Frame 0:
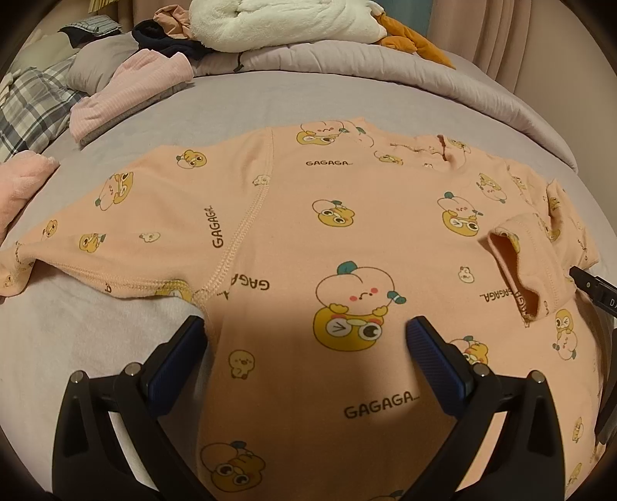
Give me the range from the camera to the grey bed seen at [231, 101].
Roughly 26.7 cm from the viewpoint.

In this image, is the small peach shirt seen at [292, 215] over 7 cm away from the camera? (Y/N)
Y

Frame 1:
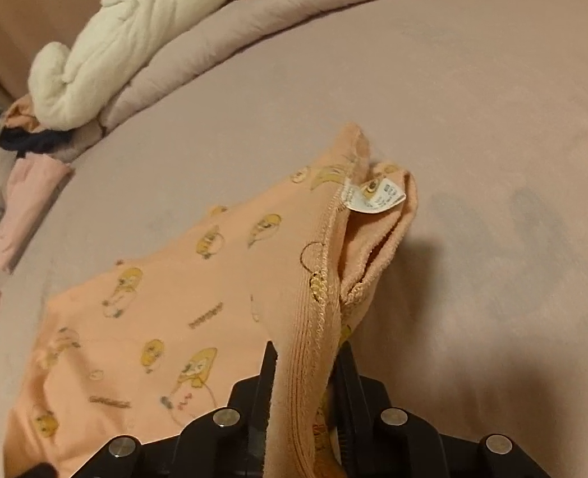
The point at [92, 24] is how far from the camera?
Around 56.2 cm.

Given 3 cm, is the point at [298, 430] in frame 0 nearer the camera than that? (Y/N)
N

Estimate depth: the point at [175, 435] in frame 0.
Estimated at 6.5 cm.

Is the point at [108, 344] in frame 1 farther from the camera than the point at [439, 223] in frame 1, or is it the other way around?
The point at [108, 344] in frame 1, by depth.

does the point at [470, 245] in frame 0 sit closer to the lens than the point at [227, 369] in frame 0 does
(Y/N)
N

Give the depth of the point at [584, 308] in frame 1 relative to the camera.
I'd say 12.1 cm.

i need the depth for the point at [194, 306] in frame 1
I'd say 19.7 cm.

